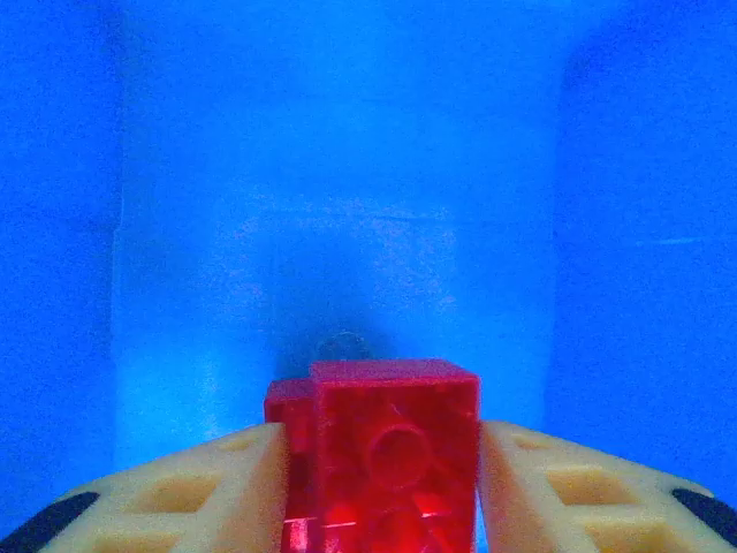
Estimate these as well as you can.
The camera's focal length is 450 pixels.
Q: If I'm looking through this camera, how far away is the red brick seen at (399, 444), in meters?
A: Somewhere near 0.083 meters.
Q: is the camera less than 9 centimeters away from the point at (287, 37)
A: Nope
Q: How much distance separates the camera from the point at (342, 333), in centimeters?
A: Around 13.1 centimeters.
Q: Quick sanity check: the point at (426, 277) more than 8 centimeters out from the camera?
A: Yep
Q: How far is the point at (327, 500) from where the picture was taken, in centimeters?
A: Estimated at 8.1 centimeters.
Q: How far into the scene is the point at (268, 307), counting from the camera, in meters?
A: I'd estimate 0.128 meters.
